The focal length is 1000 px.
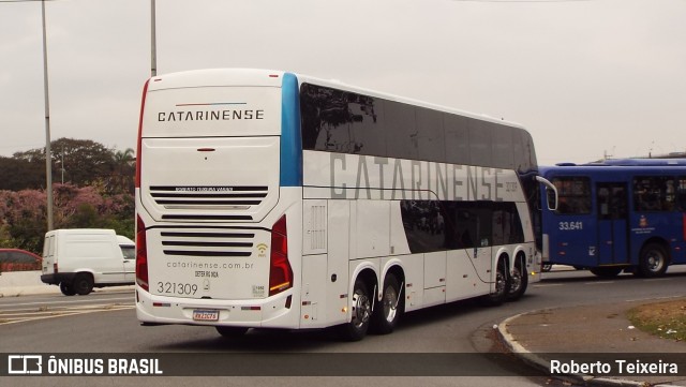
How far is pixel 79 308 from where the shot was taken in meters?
22.5

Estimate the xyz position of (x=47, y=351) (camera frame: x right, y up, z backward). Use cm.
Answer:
(-405, -216, -1372)

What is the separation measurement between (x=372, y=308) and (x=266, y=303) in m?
2.81

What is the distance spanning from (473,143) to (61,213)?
43.9m

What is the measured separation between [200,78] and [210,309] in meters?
3.16

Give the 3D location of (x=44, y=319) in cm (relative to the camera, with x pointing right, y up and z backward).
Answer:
(-576, -244, -1931)

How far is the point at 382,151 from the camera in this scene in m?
15.8

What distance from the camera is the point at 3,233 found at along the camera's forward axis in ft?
166

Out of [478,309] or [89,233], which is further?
[89,233]

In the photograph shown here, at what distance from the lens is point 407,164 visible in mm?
16719

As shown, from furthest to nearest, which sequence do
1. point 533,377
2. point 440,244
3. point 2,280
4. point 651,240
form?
point 2,280 > point 651,240 > point 440,244 > point 533,377

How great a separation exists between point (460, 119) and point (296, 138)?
654 centimetres

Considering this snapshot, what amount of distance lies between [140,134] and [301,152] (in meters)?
2.42

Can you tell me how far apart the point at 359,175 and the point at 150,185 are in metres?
3.15

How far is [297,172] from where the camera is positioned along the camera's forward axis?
523 inches

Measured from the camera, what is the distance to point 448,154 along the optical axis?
727 inches

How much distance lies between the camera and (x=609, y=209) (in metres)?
27.9

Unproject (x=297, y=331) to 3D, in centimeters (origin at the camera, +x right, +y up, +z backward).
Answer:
(-75, -226, -1636)

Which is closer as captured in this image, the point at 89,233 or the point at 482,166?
the point at 482,166

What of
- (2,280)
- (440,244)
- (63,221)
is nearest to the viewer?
(440,244)

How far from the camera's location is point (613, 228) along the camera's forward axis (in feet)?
91.7

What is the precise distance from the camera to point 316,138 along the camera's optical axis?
45.6 feet

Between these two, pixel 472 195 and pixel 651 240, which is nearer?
pixel 472 195
